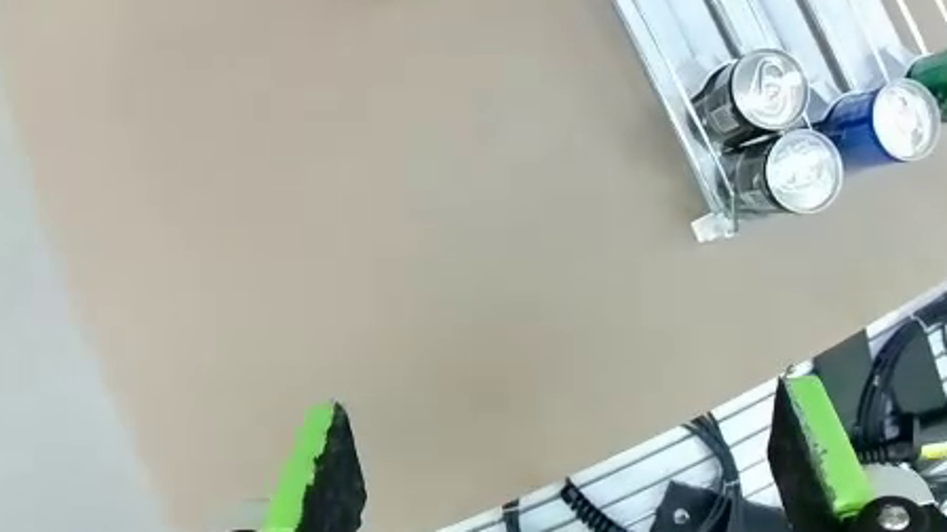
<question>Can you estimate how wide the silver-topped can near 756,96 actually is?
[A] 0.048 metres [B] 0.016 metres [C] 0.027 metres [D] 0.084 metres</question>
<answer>A</answer>
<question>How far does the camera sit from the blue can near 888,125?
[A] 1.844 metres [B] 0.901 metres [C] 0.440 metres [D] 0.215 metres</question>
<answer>C</answer>
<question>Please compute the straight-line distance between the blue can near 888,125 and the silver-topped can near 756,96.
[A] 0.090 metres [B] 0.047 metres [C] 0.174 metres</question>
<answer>A</answer>
